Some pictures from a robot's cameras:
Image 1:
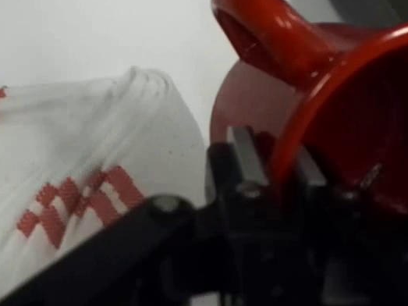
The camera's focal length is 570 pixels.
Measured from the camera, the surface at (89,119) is 283 millimeters away.
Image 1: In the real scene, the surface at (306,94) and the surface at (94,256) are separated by 69 millimeters, point to point.
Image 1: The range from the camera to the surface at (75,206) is 257 millimeters.
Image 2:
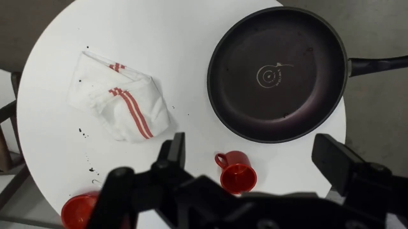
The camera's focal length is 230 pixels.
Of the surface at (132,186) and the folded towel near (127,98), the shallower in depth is the surface at (132,186).
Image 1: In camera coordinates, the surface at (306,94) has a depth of 144 millimeters.
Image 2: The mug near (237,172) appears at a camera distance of 660 millimeters.
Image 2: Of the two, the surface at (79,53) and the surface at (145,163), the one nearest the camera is the surface at (79,53).
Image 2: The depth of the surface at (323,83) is 570 millimeters.
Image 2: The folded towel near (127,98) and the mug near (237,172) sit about 359 millimeters from each other.
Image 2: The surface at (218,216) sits 79 millimeters from the camera.
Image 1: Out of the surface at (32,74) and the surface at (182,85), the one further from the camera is the surface at (182,85).
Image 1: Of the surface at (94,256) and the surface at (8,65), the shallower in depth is the surface at (94,256).
